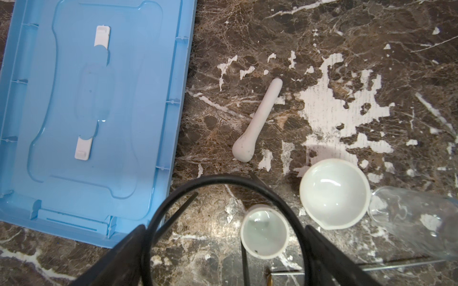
What's the white shallow dish at pixel column 334, row 188's width? approx. 7 cm
How far away does the white shallow dish at pixel column 334, row 188 sit from the point where this was shot? approx. 16 cm
Let me know the depth of the white pestle. approx. 17 cm
